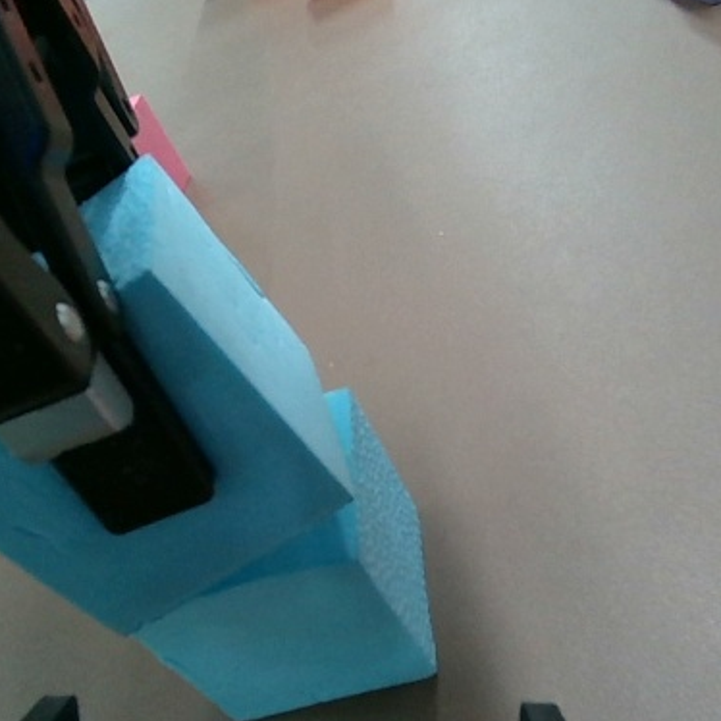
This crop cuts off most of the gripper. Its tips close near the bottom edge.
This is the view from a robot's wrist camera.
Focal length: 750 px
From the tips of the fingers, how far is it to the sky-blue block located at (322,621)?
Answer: Approximately 25 millimeters.
